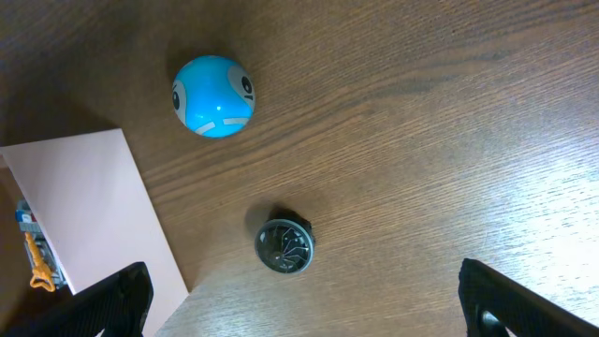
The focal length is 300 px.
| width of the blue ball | 5.8 centimeters |
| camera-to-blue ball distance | 20.6 centimeters |
